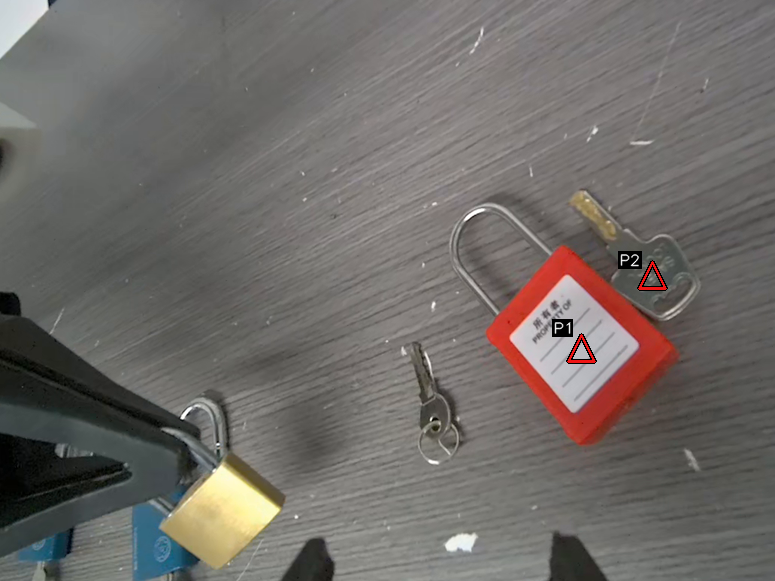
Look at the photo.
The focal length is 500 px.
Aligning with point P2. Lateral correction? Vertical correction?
Right by 7cm, up by 1cm
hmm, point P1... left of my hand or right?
Right
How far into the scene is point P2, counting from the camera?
16cm
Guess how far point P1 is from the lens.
15cm
